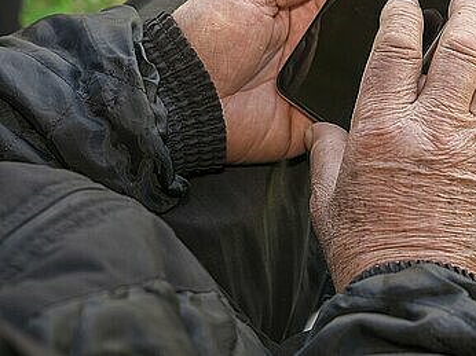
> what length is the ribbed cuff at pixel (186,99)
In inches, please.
3.2 inches
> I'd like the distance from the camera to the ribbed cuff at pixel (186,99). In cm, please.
93.2 centimeters
